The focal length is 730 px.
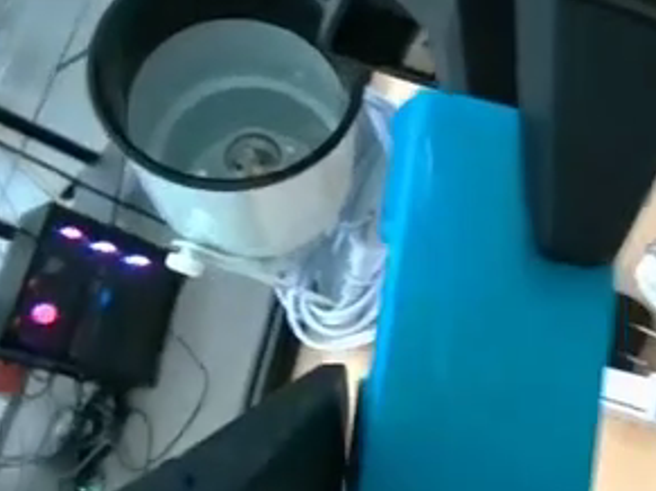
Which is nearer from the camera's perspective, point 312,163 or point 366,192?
point 312,163

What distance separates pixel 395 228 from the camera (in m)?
0.104

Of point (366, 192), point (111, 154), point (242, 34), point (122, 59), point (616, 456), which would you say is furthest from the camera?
point (111, 154)

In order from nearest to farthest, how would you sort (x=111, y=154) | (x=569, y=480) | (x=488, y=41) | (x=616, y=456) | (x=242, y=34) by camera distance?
(x=569, y=480), (x=488, y=41), (x=616, y=456), (x=242, y=34), (x=111, y=154)

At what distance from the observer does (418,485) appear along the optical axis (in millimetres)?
95

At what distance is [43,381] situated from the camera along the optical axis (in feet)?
8.623

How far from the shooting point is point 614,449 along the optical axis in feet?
0.904

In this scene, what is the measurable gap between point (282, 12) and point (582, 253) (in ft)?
0.909

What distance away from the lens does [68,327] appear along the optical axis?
2.370m

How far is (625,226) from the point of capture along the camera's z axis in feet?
0.322

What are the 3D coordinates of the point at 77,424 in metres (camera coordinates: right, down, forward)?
(-0.768, 0.565, 2.451)

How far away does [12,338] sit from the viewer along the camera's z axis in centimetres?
226.0

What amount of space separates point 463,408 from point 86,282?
2.487m

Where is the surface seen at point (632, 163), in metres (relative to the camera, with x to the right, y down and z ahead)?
(0.043, -0.012, 0.098)

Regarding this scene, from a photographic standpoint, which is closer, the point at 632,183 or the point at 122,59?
the point at 632,183

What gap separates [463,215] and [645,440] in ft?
0.697

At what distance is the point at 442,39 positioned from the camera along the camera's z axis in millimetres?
134

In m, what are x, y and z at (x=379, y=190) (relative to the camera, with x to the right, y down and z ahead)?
(0.029, -0.030, 0.396)

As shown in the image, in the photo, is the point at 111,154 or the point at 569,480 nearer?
the point at 569,480

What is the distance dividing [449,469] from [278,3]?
0.285 meters

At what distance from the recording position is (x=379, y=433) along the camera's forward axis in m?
0.096

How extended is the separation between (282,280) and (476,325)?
302 millimetres

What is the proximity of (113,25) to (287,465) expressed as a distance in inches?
10.79
